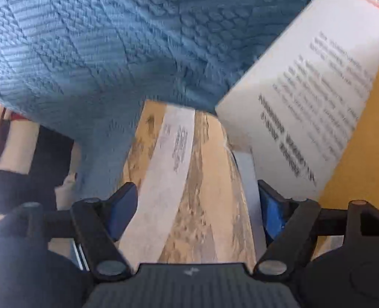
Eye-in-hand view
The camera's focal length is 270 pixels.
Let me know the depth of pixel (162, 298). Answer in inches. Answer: about 2.0 in
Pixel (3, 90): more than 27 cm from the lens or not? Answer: yep
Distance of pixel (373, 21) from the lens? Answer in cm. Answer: about 13.8 cm
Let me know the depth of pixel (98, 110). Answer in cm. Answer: about 42.0 cm
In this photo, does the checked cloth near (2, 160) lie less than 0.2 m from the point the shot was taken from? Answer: nope
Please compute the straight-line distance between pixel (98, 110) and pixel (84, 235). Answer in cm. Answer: about 37.8 cm
